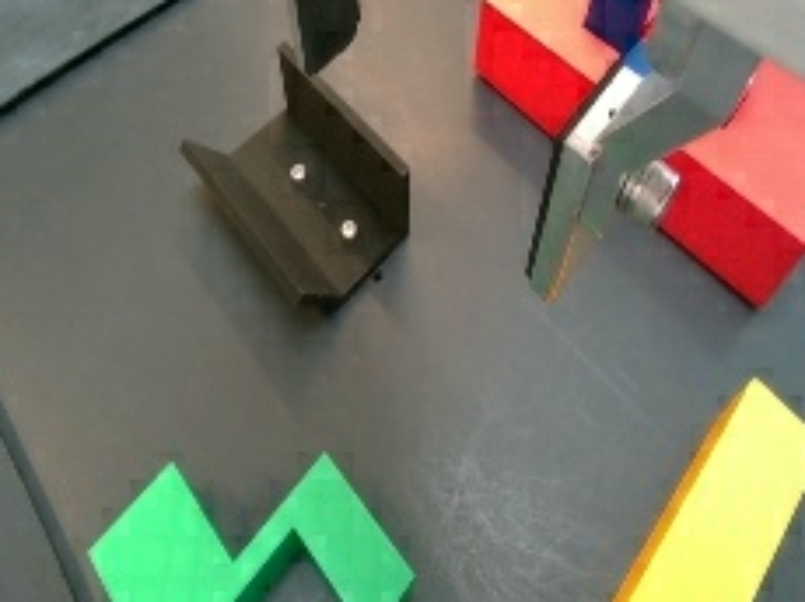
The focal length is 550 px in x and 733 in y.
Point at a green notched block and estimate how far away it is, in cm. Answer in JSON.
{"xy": [176, 593], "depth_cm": 24.0}
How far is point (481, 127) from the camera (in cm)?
40.4
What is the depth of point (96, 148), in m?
0.39
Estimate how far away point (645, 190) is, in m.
0.12
